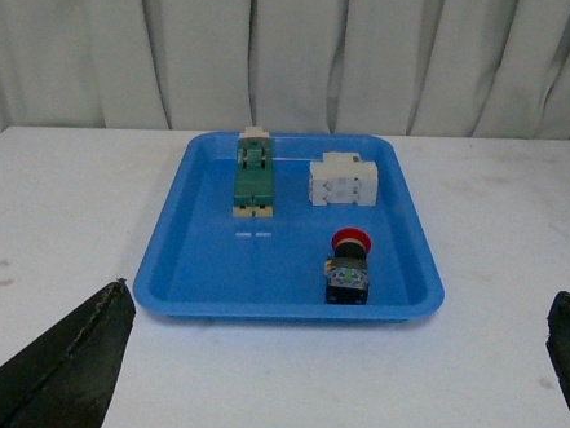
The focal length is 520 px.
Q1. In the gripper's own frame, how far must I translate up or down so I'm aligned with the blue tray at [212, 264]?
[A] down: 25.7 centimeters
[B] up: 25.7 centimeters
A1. [A]

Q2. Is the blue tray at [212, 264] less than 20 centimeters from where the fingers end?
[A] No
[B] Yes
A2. [A]

